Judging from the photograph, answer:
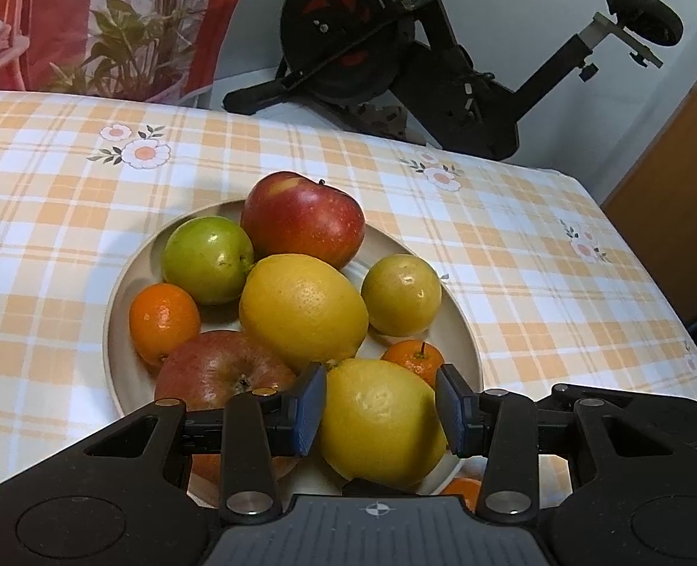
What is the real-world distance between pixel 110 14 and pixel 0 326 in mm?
607

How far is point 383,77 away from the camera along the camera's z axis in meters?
1.170

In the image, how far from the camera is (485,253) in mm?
351

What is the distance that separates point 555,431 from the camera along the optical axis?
0.092m

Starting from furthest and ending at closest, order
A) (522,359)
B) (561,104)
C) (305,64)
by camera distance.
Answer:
(305,64) > (561,104) > (522,359)

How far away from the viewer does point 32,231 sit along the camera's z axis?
220mm

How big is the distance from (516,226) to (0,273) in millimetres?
418

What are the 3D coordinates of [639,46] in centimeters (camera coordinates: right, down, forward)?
(67.3, -55.2, 74.8)

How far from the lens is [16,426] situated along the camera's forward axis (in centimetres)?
15.4

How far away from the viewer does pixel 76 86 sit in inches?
22.38

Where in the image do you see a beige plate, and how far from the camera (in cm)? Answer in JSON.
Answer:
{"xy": [455, 324], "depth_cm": 25.6}

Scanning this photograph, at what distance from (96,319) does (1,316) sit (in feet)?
0.193

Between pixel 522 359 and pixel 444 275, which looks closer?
pixel 522 359

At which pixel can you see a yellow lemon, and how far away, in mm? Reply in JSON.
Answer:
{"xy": [382, 421], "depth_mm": 150}

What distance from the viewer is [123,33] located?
1.922ft

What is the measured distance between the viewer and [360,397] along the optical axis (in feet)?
0.512

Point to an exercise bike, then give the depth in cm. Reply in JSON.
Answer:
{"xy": [417, 43], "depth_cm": 107.7}

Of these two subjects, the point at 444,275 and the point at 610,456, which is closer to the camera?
the point at 610,456

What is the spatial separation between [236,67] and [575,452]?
1.558 metres

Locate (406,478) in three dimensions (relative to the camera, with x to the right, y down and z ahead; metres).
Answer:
(0.021, 0.072, 0.150)

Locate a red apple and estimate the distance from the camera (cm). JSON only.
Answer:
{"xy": [303, 219], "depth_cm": 21.9}

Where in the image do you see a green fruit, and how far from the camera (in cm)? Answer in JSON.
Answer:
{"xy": [207, 257], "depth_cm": 20.2}
